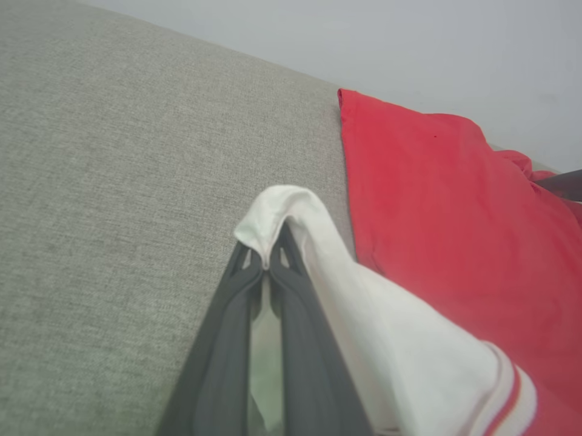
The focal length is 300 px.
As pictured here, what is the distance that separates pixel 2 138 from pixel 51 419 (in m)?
0.15

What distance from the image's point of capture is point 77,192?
0.14 m

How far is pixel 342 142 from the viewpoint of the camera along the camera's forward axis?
258 millimetres

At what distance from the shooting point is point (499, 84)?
0.55 m

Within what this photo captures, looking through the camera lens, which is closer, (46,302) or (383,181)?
(46,302)

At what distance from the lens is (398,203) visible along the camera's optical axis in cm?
22.6

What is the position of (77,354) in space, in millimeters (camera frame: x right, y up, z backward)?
(-82, -53, -108)

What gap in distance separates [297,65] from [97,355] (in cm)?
53.3

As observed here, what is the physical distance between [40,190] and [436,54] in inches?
23.63

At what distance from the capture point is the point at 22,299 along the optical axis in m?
0.11

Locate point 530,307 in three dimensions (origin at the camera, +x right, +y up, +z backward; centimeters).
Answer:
(16.5, -6.2, -20.7)

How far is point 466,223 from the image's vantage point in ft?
0.77

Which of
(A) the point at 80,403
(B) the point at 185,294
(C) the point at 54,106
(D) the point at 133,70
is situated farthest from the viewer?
(D) the point at 133,70

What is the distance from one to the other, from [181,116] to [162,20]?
1.245 ft

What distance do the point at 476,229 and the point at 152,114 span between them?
25.8cm

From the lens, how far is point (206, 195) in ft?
0.56

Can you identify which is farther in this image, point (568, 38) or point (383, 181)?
point (568, 38)

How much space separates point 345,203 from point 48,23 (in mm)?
313

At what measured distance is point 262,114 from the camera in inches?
9.84

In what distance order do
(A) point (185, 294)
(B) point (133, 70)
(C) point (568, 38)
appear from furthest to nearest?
(C) point (568, 38), (B) point (133, 70), (A) point (185, 294)

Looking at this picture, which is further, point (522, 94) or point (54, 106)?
point (522, 94)

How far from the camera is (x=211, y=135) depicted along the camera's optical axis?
8.16 inches

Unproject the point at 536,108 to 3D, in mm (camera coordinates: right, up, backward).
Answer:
(491, 220, -586)
